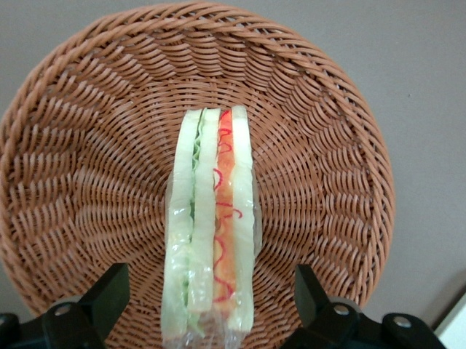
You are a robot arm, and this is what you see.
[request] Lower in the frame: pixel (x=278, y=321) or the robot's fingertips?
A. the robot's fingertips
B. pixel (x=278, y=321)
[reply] B
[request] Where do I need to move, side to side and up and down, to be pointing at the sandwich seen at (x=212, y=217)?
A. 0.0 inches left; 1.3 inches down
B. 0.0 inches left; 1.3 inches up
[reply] B
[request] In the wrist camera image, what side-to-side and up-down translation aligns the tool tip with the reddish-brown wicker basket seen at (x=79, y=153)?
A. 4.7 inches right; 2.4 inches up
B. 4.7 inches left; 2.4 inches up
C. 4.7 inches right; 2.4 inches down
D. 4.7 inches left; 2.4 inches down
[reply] B
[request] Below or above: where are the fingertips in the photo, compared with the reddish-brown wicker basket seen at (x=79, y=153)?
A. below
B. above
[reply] A
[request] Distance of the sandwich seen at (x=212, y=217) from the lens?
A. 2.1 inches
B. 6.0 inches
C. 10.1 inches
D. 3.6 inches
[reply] B
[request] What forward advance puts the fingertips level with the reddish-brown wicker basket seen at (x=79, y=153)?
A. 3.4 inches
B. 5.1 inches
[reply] A
